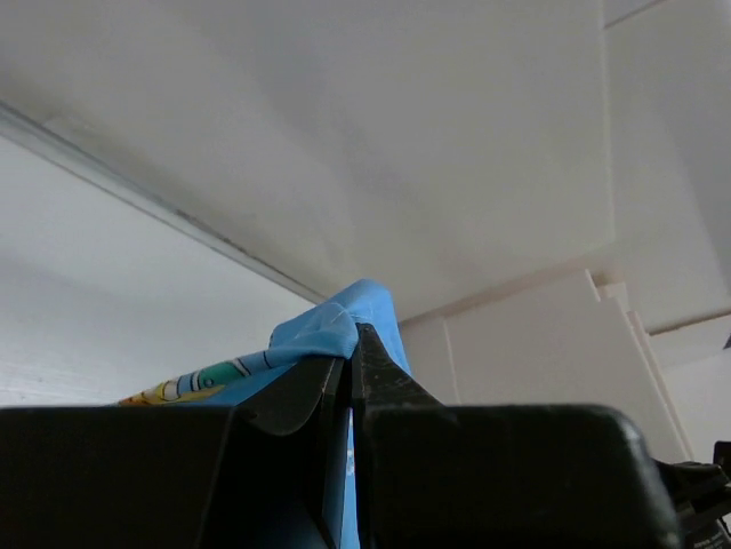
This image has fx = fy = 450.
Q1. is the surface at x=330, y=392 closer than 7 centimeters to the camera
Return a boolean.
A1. False

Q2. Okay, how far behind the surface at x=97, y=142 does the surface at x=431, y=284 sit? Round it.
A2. 43 centimeters.

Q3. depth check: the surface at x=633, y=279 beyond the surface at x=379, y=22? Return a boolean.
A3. True

